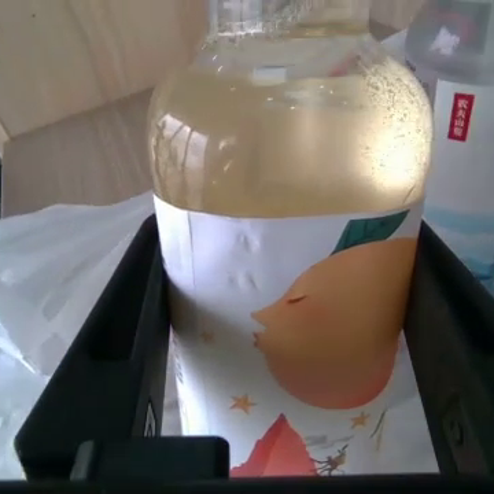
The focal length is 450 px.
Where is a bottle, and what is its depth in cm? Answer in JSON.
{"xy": [290, 122], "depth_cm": 8.3}
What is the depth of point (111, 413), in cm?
7.1
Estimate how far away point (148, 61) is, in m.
0.51
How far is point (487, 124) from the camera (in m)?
0.14
